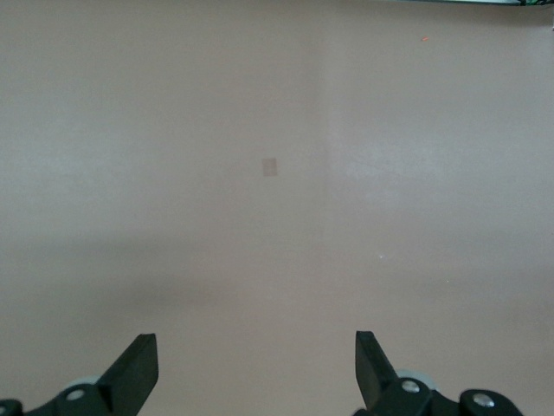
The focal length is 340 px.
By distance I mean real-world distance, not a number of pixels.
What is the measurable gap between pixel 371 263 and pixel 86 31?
606mm

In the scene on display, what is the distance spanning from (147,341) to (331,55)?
539mm

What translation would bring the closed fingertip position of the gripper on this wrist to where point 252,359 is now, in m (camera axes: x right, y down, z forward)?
(-0.037, 0.193, 0.414)

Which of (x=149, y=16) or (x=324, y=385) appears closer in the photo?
(x=149, y=16)

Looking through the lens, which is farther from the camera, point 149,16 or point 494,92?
point 494,92

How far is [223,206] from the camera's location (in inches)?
22.14

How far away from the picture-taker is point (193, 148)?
21.84 inches

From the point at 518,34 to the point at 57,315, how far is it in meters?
0.918

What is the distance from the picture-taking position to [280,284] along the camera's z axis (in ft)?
1.884

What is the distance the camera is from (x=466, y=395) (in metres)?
0.098

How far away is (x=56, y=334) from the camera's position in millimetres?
560

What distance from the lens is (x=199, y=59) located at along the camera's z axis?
1.795ft

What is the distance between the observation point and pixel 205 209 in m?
0.561

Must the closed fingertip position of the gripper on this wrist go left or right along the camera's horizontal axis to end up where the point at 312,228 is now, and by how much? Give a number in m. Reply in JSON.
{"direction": "right", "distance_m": 0.067}

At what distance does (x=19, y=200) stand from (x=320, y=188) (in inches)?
19.57

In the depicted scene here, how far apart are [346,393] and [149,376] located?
21.36 inches

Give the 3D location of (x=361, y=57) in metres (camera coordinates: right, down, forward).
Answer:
(0.137, -0.259, 0.561)

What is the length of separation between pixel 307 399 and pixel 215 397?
0.162m

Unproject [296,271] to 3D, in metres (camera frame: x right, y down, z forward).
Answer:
(0.029, 0.102, 0.574)

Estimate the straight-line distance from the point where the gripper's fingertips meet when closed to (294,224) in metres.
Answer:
0.409

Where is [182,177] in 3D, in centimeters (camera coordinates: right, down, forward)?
(-16.2, -5.7, 55.6)

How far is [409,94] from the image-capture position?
1.864 ft

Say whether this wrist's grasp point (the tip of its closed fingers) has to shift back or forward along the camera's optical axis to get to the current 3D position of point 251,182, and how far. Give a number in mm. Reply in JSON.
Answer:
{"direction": "forward", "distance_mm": 398}

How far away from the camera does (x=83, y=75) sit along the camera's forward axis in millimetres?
539
